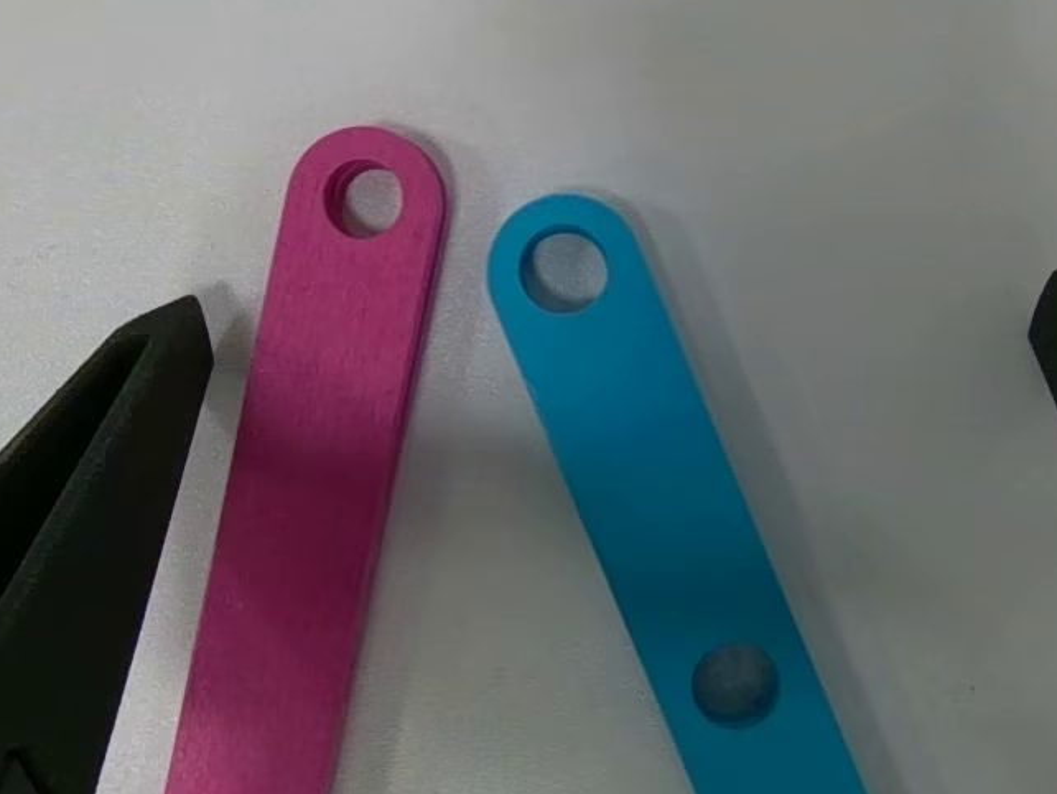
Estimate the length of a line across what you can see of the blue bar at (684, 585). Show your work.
True size ~ 1.8 cm
Endpoints: (620, 612), (768, 551)
Size in the image = sqrt((768 - 620)**2 + (612 - 551)**2) = 160 px
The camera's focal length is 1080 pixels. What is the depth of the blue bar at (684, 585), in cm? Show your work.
Distance from the camera = focal length * true size / size in the image = 1080 * 1.8 / 160 = 12.2 cm
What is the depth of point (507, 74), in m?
0.130
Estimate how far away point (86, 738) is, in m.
0.093
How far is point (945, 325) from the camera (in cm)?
12.7
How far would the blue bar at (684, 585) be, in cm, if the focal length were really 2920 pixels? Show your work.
Distance from the camera = focal length * true size / size in the image = 2920 * 1.8 / 160 = 32.9 cm
